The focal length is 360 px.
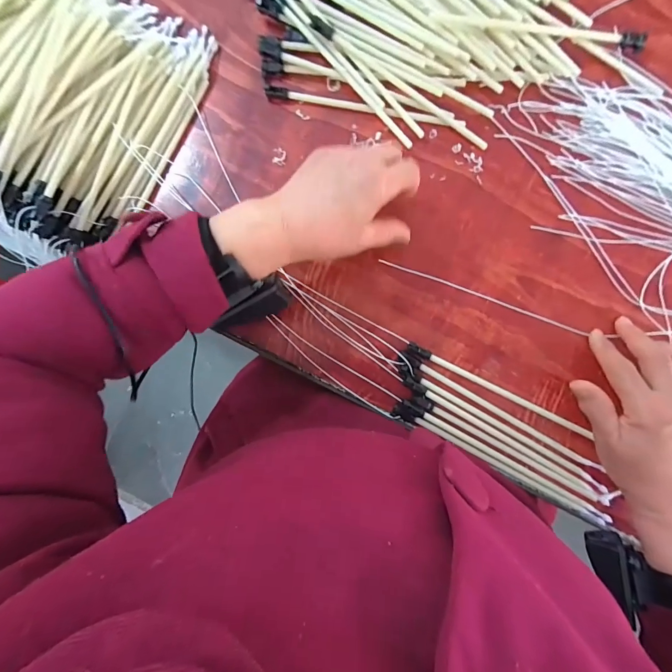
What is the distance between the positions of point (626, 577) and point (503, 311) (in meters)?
0.248

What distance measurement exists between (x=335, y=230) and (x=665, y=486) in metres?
0.327

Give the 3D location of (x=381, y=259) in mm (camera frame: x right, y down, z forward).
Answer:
(45, -77, 354)

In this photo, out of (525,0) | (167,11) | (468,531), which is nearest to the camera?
(468,531)

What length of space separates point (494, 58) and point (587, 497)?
0.423 metres

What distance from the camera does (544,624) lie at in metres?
0.160

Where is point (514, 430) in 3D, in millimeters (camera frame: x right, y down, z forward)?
(175, 93, 350)

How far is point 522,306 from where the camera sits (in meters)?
0.350

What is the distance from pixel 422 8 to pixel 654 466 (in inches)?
17.52

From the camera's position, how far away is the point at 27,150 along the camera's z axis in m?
0.317

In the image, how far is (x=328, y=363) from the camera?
0.365 m

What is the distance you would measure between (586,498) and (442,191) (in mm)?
330

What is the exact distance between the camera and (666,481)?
280 mm

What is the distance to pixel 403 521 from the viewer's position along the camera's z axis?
18.0 cm

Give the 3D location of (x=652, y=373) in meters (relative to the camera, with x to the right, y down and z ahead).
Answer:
(0.268, 0.031, 0.301)

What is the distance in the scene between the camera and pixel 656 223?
0.339 m

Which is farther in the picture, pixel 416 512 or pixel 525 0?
pixel 525 0

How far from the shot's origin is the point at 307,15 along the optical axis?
1.096 feet

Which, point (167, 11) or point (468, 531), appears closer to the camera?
point (468, 531)

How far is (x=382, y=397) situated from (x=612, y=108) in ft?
1.145

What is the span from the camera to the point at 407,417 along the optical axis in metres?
0.351

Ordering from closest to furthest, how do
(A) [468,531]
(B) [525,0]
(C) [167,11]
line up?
(A) [468,531]
(B) [525,0]
(C) [167,11]
